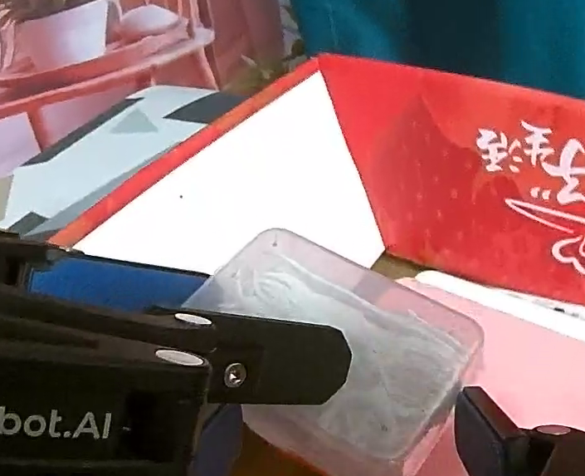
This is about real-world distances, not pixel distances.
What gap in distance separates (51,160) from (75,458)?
52.5 centimetres

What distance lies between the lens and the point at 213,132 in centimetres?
26.5

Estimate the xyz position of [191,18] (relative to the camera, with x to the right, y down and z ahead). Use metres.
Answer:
(-0.157, -0.330, 0.891)

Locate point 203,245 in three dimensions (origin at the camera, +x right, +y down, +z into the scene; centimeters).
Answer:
(-3.7, 0.3, 26.0)

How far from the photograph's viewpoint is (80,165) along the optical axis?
1.742ft

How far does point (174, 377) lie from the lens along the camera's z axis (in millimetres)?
83

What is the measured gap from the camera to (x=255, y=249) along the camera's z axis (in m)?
0.19

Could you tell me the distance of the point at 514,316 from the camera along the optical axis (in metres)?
0.27

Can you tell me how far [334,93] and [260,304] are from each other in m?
0.17

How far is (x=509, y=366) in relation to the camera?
0.25 meters

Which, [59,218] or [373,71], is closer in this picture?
[373,71]

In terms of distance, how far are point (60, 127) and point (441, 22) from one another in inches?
26.76

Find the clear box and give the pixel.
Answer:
(361, 381)

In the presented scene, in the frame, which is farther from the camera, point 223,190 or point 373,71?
point 373,71

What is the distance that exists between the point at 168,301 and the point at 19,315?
87 mm

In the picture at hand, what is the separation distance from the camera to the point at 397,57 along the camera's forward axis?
471 millimetres

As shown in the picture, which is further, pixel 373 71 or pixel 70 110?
pixel 70 110

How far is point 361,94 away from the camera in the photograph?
0.991ft
